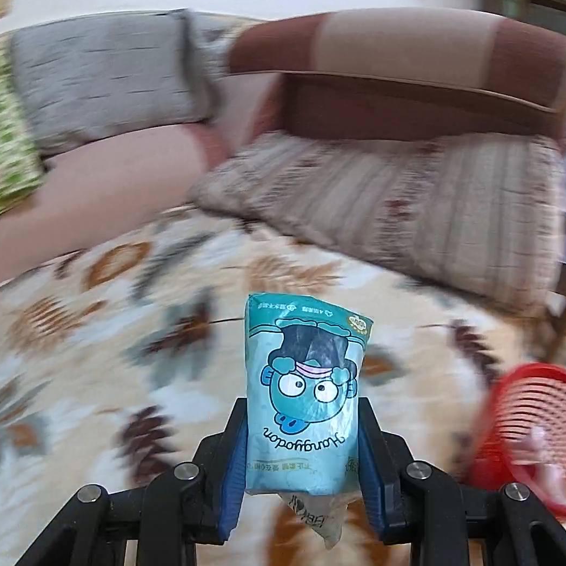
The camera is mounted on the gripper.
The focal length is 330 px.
Question: need width of the teal cartoon-printed packet located at (303,343)
A) 1.7 centimetres
B) 17.4 centimetres
C) 3.6 centimetres
D) 7.9 centimetres
Answer: C)

Question: For the log: distance between the leaf-patterned blanket located at (95,367) and the teal cartoon-printed packet located at (303,343)?
A) 51.8 centimetres
B) 31.1 centimetres
Answer: B)

Question: When you look at this picture and think about how far things are from the camera, which would you say is nearer, the leaf-patterned blanket located at (95,367) or the teal cartoon-printed packet located at (303,343)?
A) the teal cartoon-printed packet
B) the leaf-patterned blanket
Answer: A)

